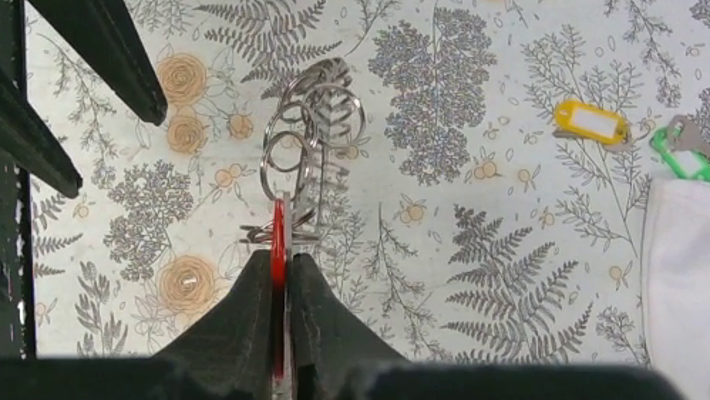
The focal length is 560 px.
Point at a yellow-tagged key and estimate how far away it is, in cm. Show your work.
Location: (581, 118)
Edge pixels: (555, 110), (626, 134)
Size in pixels = sqrt((626 - 555)^2 + (134 - 110)^2) = 75 px
Actual size ≈ 5.0 cm
Depth = focal length * actual size / size in pixels = 560 * 5.0 / 75 = 37.3 cm
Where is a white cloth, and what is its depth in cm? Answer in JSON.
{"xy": [690, 217], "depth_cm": 36.5}
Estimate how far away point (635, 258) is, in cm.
37.3
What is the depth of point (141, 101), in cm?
15.4
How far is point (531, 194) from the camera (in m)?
0.381
